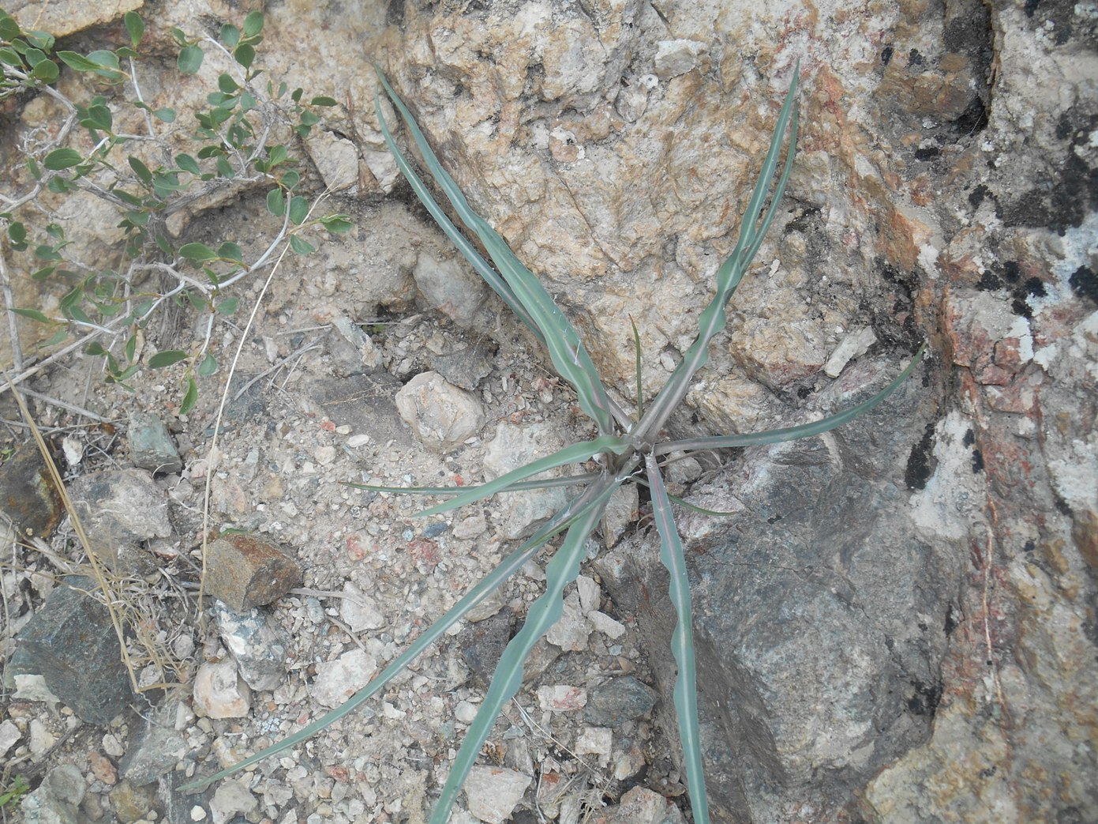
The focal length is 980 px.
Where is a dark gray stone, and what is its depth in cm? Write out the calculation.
Pixel: (78, 652)
Edge pixels: (53, 591), (106, 723)
Size in pixels = sqrt((106 - 53)^2 + (723 - 591)^2) = 142 px
Actual size: about 5.5 cm
Distance = focal length * actual size / size in pixels = 980 * 5.5 / 142 = 38.0 cm
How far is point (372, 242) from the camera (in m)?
0.42
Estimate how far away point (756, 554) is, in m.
0.34
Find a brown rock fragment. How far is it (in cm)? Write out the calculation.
Pixel: (249, 571)
Edge pixels: (207, 567), (300, 578)
Size in pixels = sqrt((300 - 207)^2 + (578 - 567)^2) = 94 px
Actual size: about 3.7 cm
Distance = focal length * actual size / size in pixels = 980 * 3.7 / 94 = 38.6 cm
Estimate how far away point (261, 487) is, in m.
0.40
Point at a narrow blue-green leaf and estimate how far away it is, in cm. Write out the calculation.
Pixel: (405, 655)
Edge pixels: (181, 790), (573, 520)
Size in pixels = sqrt((573 - 181)^2 + (790 - 520)^2) = 476 px
Actual size: about 16.0 cm
Distance = focal length * actual size / size in pixels = 980 * 16.0 / 476 = 32.9 cm
